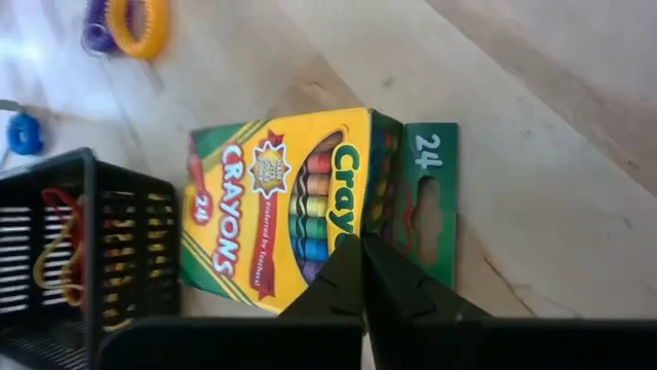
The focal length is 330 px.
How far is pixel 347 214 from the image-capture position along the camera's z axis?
10.5 centimetres

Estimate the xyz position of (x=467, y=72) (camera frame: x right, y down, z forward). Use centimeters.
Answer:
(4.7, -3.9, 11.3)

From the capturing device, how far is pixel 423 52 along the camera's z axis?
0.397 ft

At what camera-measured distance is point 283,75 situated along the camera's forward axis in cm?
15.4

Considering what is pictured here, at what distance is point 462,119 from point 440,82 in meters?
0.02

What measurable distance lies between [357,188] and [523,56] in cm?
6.7

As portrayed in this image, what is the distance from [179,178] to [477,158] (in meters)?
0.16

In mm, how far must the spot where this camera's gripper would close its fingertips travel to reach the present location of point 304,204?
24

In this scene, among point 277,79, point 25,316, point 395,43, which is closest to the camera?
point 395,43

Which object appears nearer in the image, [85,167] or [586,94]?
[586,94]

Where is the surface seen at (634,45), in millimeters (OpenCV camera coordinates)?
(84, -39, 91)

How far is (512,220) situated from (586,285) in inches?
1.01

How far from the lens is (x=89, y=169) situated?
15.9 centimetres

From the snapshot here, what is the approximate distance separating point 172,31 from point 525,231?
21.3 cm

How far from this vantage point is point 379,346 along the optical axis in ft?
0.27

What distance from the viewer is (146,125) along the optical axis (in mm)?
208

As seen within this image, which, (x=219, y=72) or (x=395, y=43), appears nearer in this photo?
(x=395, y=43)

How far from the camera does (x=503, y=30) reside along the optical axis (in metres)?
0.11

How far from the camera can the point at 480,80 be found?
0.363 feet

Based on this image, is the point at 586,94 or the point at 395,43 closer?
the point at 586,94

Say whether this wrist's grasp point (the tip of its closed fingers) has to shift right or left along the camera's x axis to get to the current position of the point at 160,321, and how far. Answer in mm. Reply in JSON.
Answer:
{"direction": "left", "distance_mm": 28}

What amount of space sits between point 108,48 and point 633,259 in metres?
0.31

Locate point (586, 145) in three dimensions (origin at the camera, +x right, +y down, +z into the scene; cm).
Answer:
(7.4, -1.2, 9.5)

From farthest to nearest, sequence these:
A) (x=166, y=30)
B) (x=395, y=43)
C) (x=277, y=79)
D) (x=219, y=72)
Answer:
(x=166, y=30) → (x=219, y=72) → (x=277, y=79) → (x=395, y=43)

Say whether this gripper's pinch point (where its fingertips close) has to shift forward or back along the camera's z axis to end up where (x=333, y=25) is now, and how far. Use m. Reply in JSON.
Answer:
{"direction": "forward", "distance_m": 0.032}

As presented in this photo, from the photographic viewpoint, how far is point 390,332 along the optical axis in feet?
0.24

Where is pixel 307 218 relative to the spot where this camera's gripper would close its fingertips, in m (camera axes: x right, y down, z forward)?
(-0.018, -0.009, 0.003)
